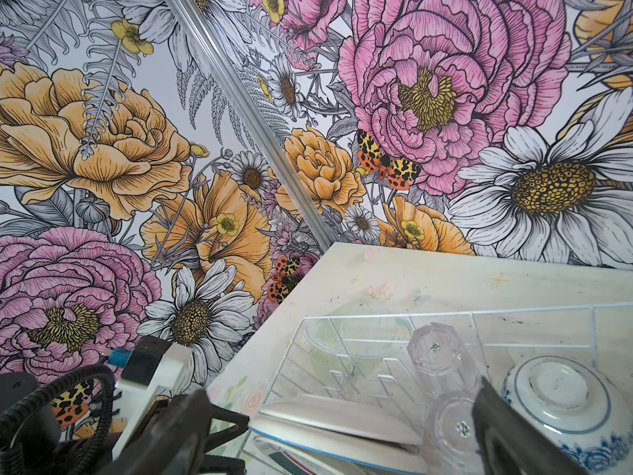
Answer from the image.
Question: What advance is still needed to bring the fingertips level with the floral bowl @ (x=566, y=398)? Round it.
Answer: 10 centimetres.

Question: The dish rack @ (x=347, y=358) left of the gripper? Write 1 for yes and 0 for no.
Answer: 0

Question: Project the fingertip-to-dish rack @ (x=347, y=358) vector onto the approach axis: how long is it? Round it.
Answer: Approx. 31 centimetres.

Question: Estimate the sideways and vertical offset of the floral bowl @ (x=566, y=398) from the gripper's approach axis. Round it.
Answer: Move 22 centimetres to the right and 14 centimetres down.

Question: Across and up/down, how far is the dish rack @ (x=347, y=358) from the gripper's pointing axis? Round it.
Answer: In the gripper's own frame, pointing the fingers straight at the dish rack @ (x=347, y=358) calls for a shift of 2 centimetres to the right and 32 centimetres down.

